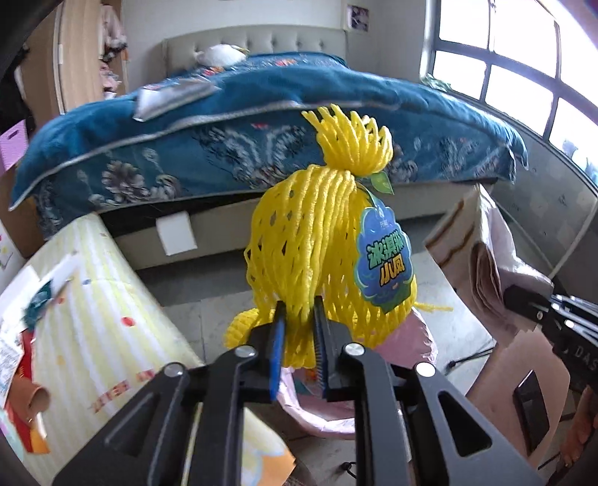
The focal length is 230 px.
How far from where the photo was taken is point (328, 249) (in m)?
0.110

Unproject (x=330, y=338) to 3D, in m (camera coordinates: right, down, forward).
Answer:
(0.012, 0.032, 0.081)

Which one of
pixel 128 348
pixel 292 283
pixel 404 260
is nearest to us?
pixel 292 283

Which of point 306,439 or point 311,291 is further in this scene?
point 306,439

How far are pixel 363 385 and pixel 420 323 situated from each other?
0.334 metres

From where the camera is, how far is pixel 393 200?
2.159 feet

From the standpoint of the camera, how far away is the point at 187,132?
331mm

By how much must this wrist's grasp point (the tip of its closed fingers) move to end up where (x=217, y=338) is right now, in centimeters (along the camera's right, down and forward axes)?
(-22.1, 20.0, 44.2)

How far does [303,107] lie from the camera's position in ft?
1.172

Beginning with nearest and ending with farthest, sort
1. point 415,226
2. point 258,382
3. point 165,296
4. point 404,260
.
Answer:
point 258,382 < point 404,260 < point 165,296 < point 415,226

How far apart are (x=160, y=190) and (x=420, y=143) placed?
62.0 cm

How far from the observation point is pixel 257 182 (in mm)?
458

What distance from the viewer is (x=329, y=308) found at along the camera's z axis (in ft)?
0.375

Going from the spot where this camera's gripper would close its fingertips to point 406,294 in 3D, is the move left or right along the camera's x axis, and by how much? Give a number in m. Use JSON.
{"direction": "right", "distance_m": 0.068}

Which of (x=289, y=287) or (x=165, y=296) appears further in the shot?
(x=165, y=296)

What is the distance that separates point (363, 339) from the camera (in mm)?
123

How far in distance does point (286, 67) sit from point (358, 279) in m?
0.445

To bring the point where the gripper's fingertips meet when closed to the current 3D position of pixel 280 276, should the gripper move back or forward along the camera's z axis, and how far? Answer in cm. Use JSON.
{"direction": "back", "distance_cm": 2.7}

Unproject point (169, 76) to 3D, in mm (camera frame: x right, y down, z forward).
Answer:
(-1164, -1584, 1370)

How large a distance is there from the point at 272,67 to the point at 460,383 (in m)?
0.924

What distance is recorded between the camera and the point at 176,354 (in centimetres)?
20.5

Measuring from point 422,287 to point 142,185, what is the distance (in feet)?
2.801

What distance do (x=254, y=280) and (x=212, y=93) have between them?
14.38 inches

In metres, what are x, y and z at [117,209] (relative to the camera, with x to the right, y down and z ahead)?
(-0.406, -0.096, 0.392)

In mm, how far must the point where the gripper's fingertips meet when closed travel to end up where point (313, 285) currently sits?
34

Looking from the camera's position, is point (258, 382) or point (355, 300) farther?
point (355, 300)

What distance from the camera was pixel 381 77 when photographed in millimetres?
399
